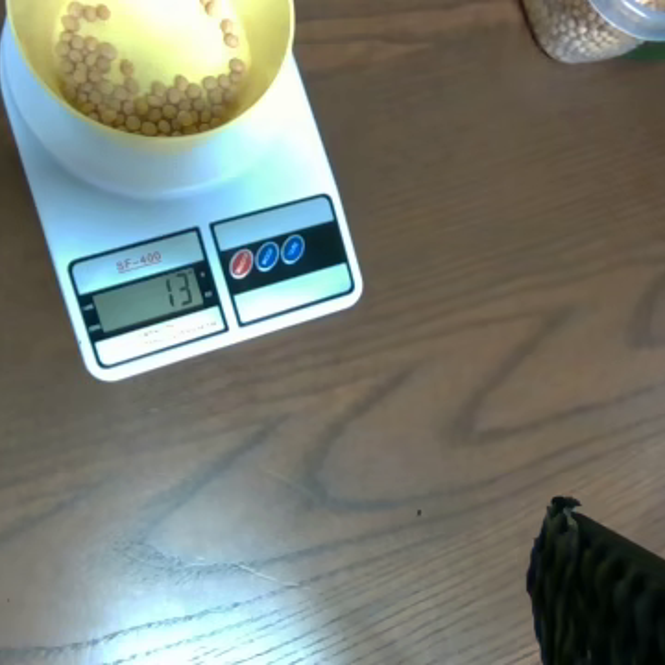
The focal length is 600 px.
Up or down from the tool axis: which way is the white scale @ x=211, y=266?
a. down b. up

a

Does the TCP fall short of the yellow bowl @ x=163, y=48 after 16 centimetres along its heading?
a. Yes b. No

a

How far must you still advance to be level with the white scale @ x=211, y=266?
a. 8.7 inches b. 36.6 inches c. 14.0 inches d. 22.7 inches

a

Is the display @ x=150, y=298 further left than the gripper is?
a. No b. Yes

b

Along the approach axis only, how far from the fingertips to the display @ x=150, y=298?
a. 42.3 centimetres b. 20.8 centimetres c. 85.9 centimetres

b

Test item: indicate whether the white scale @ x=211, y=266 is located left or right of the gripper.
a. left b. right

a

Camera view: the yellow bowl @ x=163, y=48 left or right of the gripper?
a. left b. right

a

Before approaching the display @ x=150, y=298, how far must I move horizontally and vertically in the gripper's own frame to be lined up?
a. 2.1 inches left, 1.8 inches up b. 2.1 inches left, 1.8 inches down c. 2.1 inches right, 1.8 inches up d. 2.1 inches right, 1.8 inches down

b

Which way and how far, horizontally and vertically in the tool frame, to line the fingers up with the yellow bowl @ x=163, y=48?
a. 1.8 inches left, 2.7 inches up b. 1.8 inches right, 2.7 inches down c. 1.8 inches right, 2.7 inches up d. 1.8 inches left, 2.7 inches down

a

